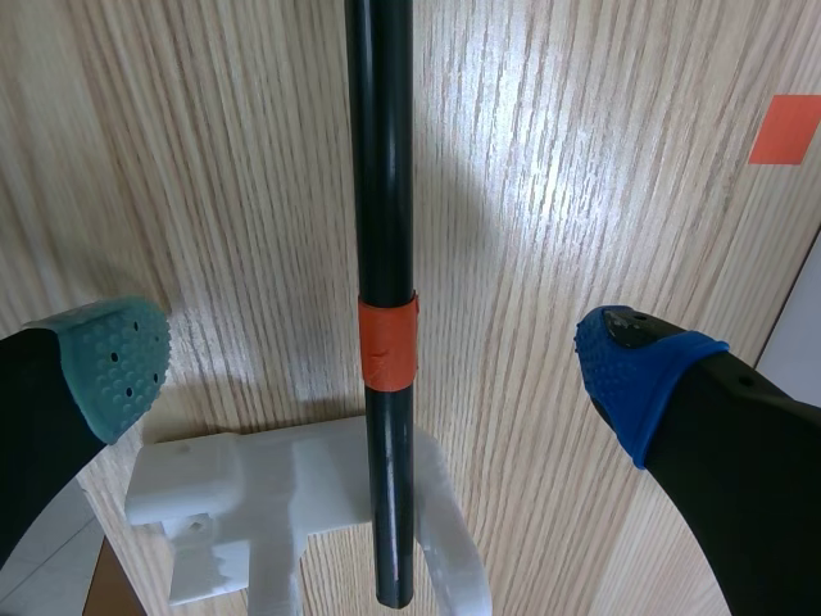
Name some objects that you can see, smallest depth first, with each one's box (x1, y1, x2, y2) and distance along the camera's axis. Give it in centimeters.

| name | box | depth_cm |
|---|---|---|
| black rod | [346, 0, 414, 608] | 7.5 |
| white plastic holder | [126, 417, 491, 616] | 12.7 |
| orange square sticker | [749, 95, 821, 166] | 13.7 |

